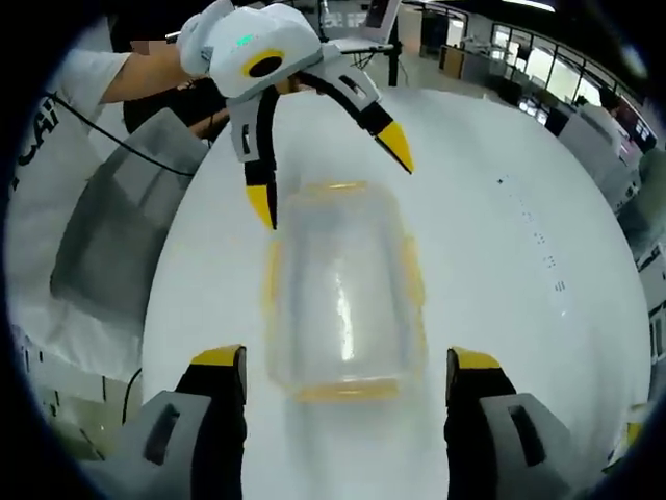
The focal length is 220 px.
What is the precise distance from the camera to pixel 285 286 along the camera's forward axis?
23.1cm

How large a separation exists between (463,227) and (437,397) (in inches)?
8.15

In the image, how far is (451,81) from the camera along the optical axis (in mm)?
2735

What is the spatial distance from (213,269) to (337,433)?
236 mm

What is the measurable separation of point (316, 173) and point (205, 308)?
0.814 ft

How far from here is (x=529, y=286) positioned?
207 mm

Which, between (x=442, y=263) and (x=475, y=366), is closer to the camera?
(x=475, y=366)

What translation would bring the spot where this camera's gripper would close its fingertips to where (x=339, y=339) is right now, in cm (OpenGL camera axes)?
(-1.3, -2.6, -7.3)

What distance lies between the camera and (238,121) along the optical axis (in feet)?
0.488

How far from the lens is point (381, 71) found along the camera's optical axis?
152.7 centimetres

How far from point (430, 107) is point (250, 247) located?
55.7cm

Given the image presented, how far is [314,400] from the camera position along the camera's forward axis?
0.171 meters

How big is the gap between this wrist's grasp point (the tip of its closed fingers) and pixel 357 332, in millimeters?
78

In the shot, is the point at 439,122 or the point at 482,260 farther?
the point at 439,122

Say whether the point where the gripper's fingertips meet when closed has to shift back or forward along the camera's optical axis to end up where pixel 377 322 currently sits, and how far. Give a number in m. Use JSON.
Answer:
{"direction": "forward", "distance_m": 0.079}

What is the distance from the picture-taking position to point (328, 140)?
1.223 ft

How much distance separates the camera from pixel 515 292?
0.206 m

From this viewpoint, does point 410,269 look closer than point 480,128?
Yes

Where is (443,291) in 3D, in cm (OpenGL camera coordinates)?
(11.0, -4.0, -21.7)

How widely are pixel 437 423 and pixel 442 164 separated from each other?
0.369 m

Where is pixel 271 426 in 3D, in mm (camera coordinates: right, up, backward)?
(-68, -166, -156)

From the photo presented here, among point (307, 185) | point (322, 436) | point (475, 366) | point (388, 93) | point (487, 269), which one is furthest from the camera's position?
point (388, 93)

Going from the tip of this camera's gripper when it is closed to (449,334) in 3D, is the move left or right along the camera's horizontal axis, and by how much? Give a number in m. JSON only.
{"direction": "right", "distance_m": 0.097}

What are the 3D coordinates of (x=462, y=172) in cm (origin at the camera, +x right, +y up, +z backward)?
(20.3, 13.8, -31.4)

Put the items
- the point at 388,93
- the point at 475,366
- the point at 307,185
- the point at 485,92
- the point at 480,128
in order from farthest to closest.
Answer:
the point at 485,92 → the point at 388,93 → the point at 480,128 → the point at 307,185 → the point at 475,366

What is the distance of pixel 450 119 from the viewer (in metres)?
0.427

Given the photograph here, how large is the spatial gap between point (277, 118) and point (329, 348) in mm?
518
